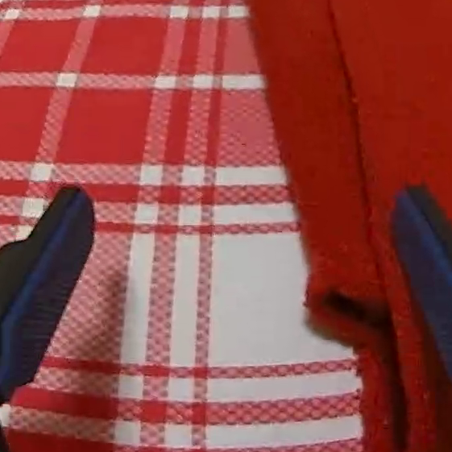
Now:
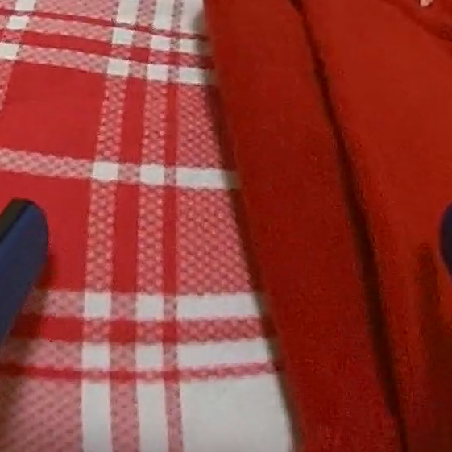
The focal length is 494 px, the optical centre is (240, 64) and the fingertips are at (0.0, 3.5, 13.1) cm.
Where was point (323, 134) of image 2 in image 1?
[339, 43]
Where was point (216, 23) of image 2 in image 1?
out of view
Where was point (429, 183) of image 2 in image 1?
[446, 81]
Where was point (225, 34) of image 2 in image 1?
out of view
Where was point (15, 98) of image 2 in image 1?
[97, 41]
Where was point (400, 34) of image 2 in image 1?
out of view
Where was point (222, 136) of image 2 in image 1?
[258, 51]
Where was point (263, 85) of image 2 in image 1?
[287, 11]
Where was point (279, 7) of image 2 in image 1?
out of view
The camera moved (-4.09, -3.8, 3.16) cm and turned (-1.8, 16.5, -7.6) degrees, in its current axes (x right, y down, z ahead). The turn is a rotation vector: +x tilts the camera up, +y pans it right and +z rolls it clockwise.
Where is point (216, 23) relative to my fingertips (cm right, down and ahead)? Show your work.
Same point in image 1: out of view, so can't triangulate
Estimated depth ~ 16.0 cm
Right of the camera = (x - centre x) * depth / focal length = (216 - 240) * 16.0 / 494 = -0.8 cm
Down from the camera = (y - centre y) * depth / focal length = (23 - 64) * 16.0 / 494 = -1.3 cm
From the fingertips = (right, down, depth) - fingertips = (-0.8, -1.3, 16.0) - (0.0, 3.5, 13.1) = (-0.8, -4.8, 2.9) cm
Would closing now pinch that exact spot? no
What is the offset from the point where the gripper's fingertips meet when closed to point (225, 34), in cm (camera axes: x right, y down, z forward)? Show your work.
Same point in image 1: out of view, so can't triangulate
Estimated depth ~ 15.7 cm
Right of the camera = (x - centre x) * depth / focal length = (225 - 240) * 15.7 / 494 = -0.5 cm
Down from the camera = (y - centre y) * depth / focal length = (34 - 64) * 15.7 / 494 = -1.0 cm
From the fingertips = (right, down, depth) - fingertips = (-0.5, -1.0, 15.7) - (0.0, 3.5, 13.1) = (-0.5, -4.5, 2.6) cm
Would closing now pinch that exact spot? no
